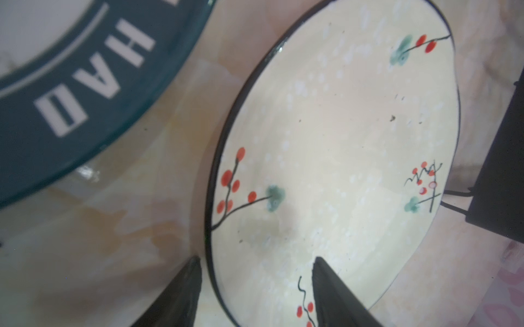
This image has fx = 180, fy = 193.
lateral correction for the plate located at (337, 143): Right 2.0 inches.
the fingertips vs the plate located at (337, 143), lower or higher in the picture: Lower.
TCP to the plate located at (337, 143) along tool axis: 1.6 inches.
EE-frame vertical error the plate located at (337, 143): Up 1.9 inches.
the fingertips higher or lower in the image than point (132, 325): Higher.
